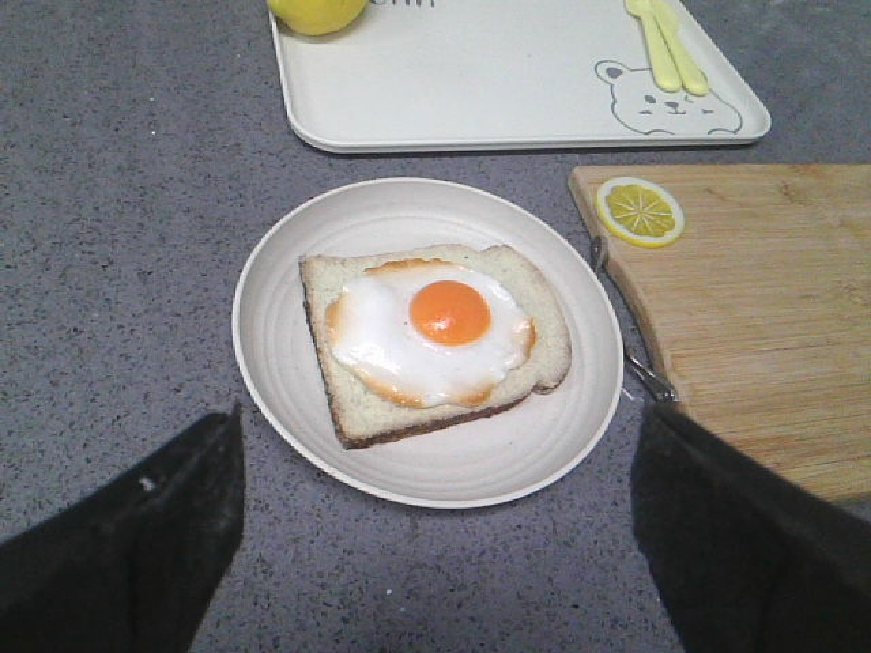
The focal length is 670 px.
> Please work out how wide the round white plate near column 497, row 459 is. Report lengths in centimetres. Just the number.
19.4
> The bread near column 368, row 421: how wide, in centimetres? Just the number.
13.4
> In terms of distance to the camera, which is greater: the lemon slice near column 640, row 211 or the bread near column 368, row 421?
lemon slice
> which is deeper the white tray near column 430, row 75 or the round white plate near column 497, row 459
white tray
